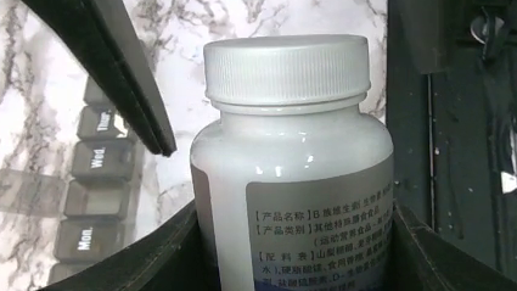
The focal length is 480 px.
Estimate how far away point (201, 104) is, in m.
0.37
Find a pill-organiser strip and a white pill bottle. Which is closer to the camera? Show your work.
Pill-organiser strip: at (90, 200), depth ≈ 31.8 cm
White pill bottle: at (292, 255), depth ≈ 10.1 cm
Comparison: 10.1 < 31.8
Closer: white pill bottle
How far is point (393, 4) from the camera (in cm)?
41.2
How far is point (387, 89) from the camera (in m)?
0.38
